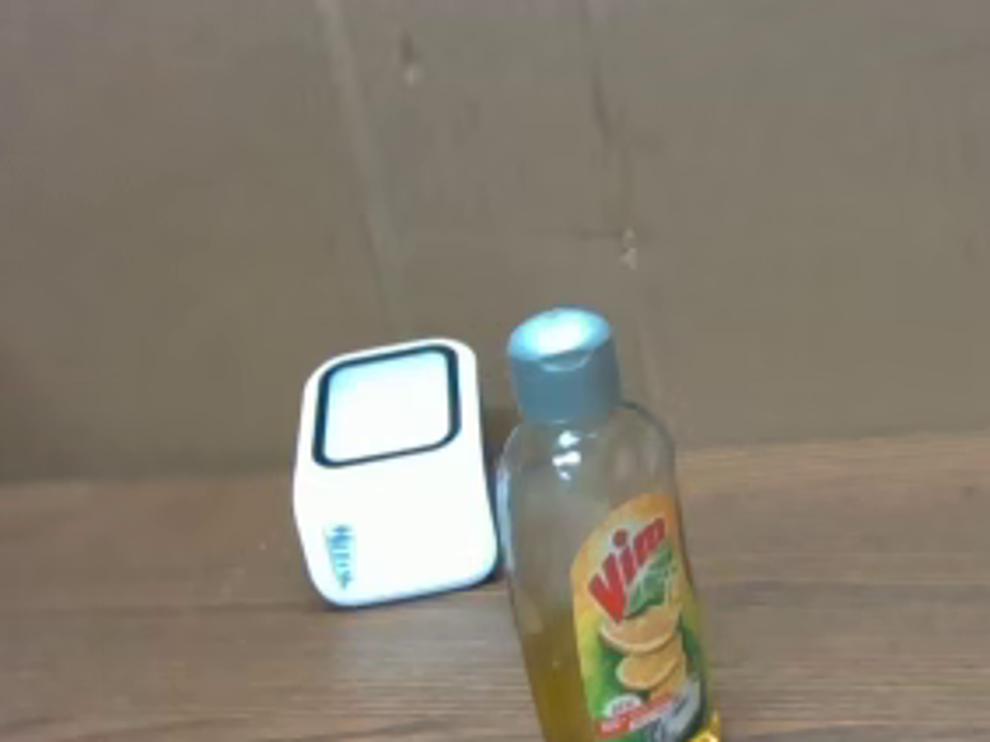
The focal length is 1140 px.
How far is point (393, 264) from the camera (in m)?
0.64
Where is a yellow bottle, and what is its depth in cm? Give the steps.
Location: (585, 470)
Opposite edges: (508, 581), (684, 551)
Apparent size = √((684 - 508)² + (581 - 551)²) = 179 px
Real size ≈ 5.5 cm
Depth = focal length × real size / apparent size = 1140 × 5.5 / 179 = 35.0 cm
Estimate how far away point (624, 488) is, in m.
0.33
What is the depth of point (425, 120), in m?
0.60
